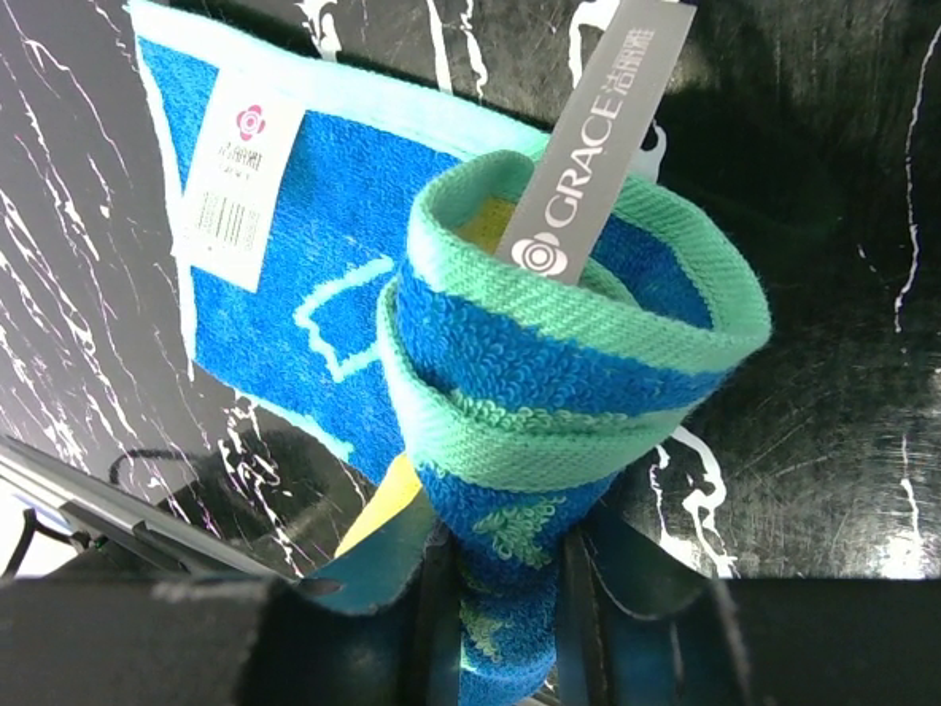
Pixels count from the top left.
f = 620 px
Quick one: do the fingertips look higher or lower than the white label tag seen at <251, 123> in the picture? Lower.
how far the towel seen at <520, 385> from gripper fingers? 7.4cm.
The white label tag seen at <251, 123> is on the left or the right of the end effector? Left.
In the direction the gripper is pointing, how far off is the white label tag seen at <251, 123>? 8.2cm.
